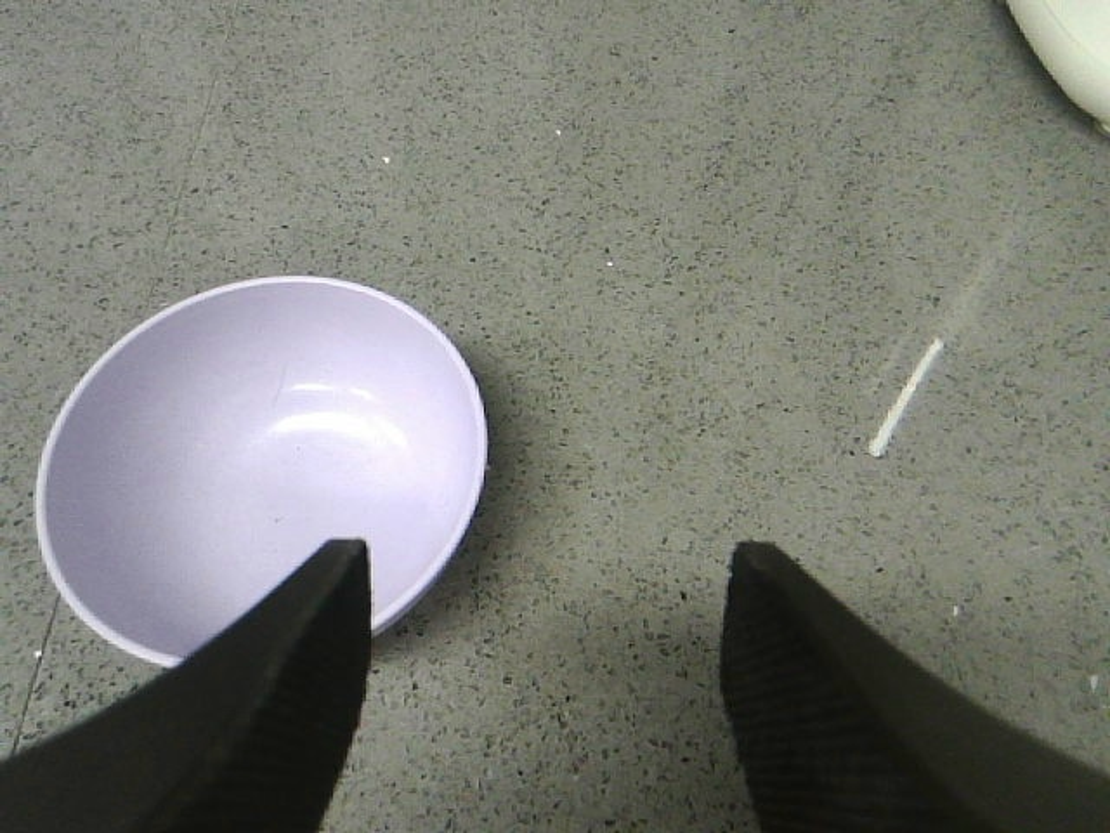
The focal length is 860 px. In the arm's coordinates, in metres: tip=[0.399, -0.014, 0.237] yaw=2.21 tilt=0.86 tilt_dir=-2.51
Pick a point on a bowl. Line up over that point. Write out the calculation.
Bowl: at (274, 417)
Spot straight below the gripper: (538, 746)
Gap right in the image ≈ -0.099 m
Gap up in the image ≈ 0.111 m
Image right, in the arm's axes = (cos(yaw), sin(yaw)) = (cos(2.21), sin(2.21)) = (-0.597, 0.803)
Image up, in the arm's axes = (-sin(yaw), cos(yaw)) = (-0.803, -0.597)
Move = gap right × image right + gap up × image up = -0.099 × (-0.597, 0.803) + 0.111 × (-0.803, -0.597) = (-0.030, -0.146) m
New position = tip + move = (0.399, -0.014) + (-0.030, -0.146) = (0.369, -0.160) m
Distance to move = √((-0.030)² + (-0.146)²) = 0.149 m
Already lined up (within 0.02 m)? 0.149 ≥ 0.02, so no
